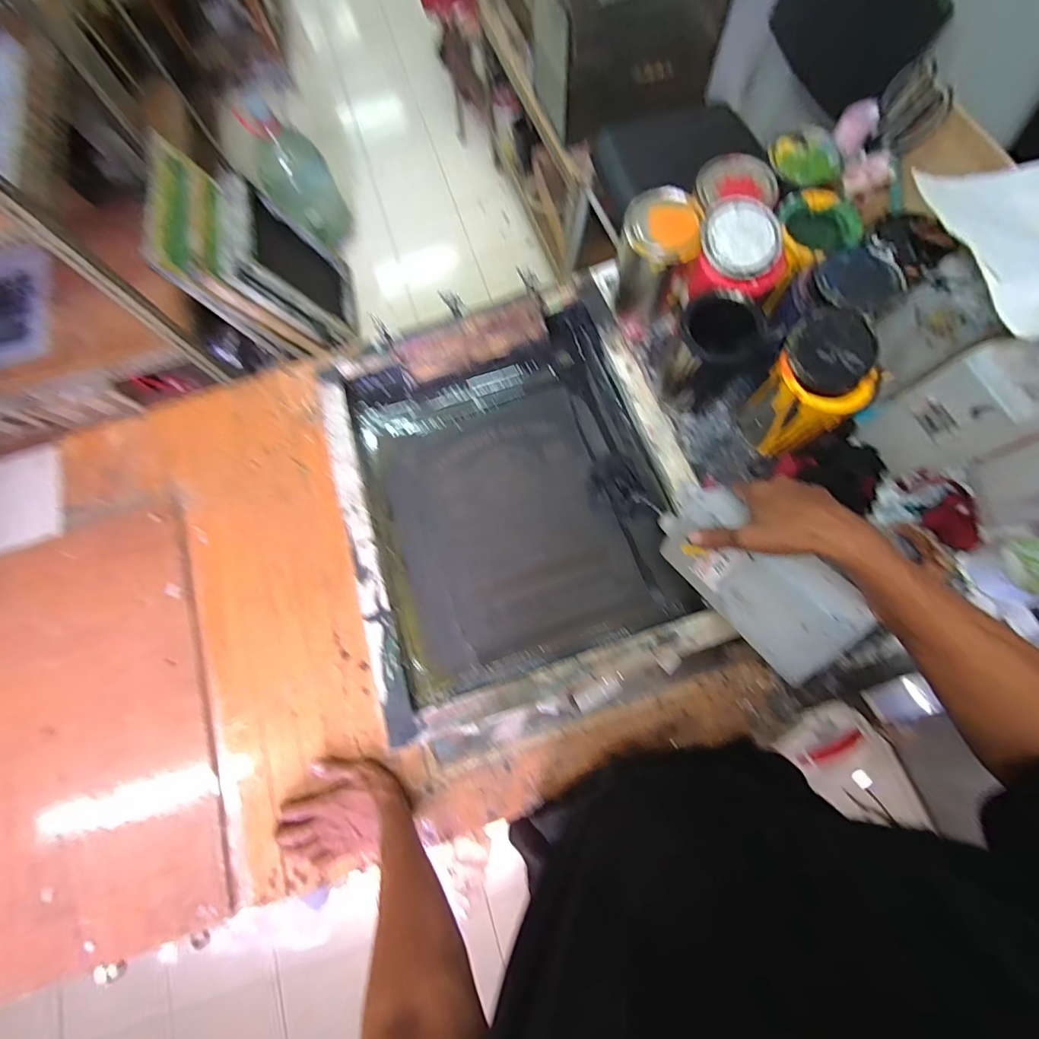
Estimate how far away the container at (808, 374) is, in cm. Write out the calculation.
Edge pixels: (737, 428), (875, 337)
Physical size ≈ 22.9 cm
Size in pixels = √((875 − 737)² + (428 − 337)²) = 165 px
Focal length ≈ 440 px
Distance from the camera = focal length × physical size / size in pixels = 440 × 22.9 / 165 = 61.1 cm
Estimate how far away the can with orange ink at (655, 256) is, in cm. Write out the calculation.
Edge pixels: (673, 186), (641, 325)
Physical size ≈ 21.6 cm
Size in pixels = √((673 − 641)² + (325 − 186)²) = 143 px
Distance from the camera = focal length × physical size / size in pixels = 440 × 21.6 / 143 = 66.5 cm
